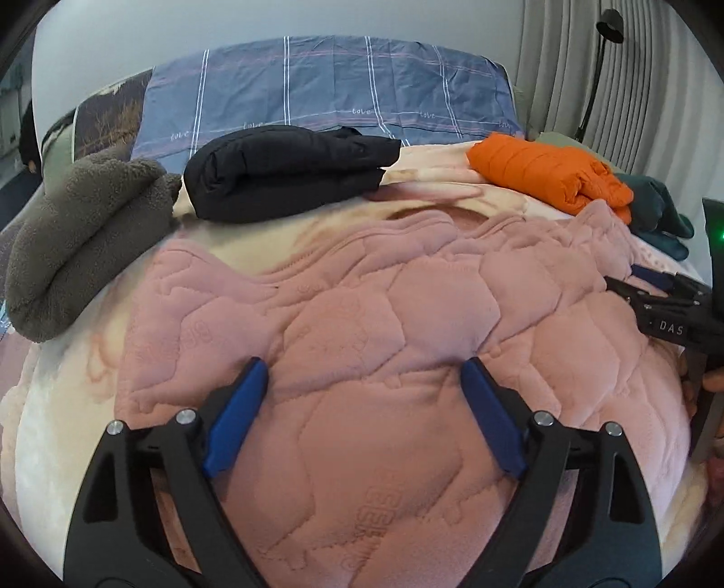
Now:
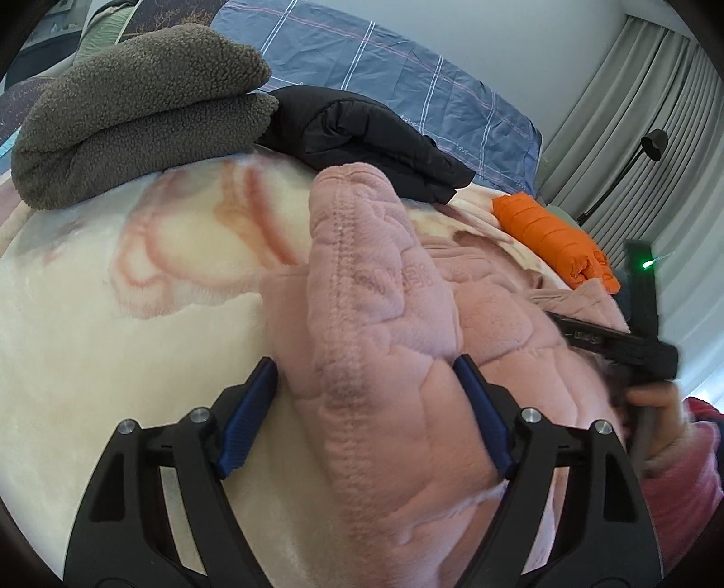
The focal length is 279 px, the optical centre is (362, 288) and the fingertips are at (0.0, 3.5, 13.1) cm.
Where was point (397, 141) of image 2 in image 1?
[283, 158]
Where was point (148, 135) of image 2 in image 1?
[87, 260]
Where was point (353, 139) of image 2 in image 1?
[239, 179]
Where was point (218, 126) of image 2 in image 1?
[131, 228]
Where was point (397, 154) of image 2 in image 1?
[291, 169]
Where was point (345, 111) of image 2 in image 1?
[220, 160]
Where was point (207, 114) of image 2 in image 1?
[120, 223]
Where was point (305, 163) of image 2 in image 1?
[213, 221]
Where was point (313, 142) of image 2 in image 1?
[203, 202]
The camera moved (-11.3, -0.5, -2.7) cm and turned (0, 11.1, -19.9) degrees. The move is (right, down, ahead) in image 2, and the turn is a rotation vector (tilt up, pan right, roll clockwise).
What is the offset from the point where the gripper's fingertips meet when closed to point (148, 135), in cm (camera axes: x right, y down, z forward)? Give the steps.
Same point in image 1: (87, 260)
Lens distortion: too large to triangulate
Depth by eye ~ 14.9 cm
Right of the camera ~ -17.4 cm
Down from the camera ~ -12.4 cm
From the fingertips = (right, down, depth) - fingertips = (-17.4, -12.4, 14.9) - (0.0, 3.5, 13.1) = (-17.4, -15.9, 1.8) cm
Would closing now pinch that exact spot? no
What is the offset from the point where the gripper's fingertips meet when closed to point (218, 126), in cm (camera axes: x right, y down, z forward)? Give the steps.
Same point in image 1: (131, 228)
Lens distortion: too large to triangulate
Depth by eye ~ 19.1 cm
Right of the camera ~ -12.7 cm
Down from the camera ~ -14.3 cm
From the fingertips = (right, down, depth) - fingertips = (-12.7, -14.3, 19.1) - (0.0, 3.5, 13.1) = (-12.7, -17.8, 6.0) cm
Would closing now pinch that exact spot? no
